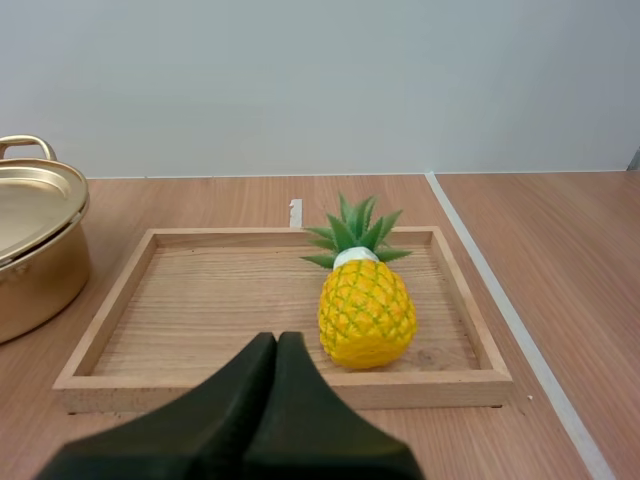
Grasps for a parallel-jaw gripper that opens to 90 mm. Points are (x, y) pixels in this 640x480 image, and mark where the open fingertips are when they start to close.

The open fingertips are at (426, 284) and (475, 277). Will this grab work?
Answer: Yes

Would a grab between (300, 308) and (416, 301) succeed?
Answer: Yes

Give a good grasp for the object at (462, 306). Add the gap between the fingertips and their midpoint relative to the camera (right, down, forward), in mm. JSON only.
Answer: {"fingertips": [[317, 283], [424, 312]], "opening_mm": 74, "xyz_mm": [31, 36, 257]}

